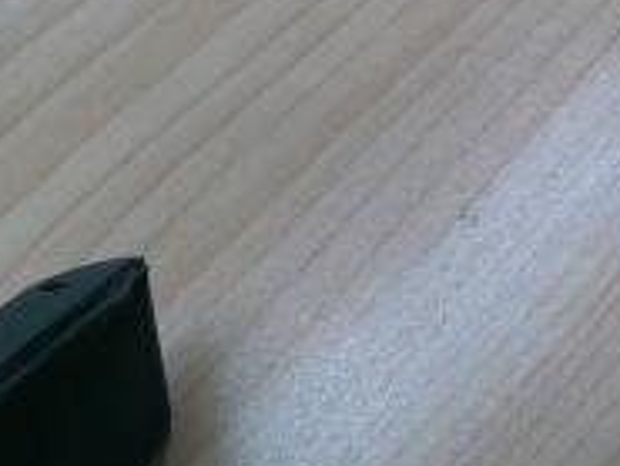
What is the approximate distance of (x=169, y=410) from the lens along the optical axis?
0.330ft

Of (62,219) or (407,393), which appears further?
(62,219)

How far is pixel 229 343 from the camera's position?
0.345ft

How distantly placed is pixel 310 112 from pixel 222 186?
1.8 centimetres

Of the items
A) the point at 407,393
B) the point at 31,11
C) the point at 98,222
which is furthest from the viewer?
the point at 31,11

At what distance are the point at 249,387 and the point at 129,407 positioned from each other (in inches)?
0.81

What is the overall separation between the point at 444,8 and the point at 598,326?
62 millimetres

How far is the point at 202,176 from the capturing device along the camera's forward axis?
0.389 ft

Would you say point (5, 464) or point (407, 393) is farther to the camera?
point (407, 393)

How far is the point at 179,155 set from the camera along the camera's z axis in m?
0.12

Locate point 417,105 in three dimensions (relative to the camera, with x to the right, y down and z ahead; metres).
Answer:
(0.017, -0.020, 0.118)

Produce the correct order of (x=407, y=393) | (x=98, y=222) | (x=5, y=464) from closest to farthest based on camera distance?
(x=5, y=464)
(x=407, y=393)
(x=98, y=222)

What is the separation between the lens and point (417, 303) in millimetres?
103

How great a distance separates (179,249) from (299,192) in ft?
0.06

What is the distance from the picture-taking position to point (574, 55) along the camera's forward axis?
11.7 centimetres

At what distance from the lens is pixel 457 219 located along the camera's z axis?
0.11 meters

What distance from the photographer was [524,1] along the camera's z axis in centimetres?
12.4

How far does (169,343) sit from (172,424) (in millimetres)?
12

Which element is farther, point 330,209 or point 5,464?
point 330,209

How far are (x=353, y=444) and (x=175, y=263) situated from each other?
38 mm

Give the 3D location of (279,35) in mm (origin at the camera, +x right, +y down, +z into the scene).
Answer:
(-4, -33, 129)

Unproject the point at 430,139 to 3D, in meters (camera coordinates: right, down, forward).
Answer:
(0.019, -0.015, 0.115)

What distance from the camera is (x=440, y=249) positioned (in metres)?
0.11
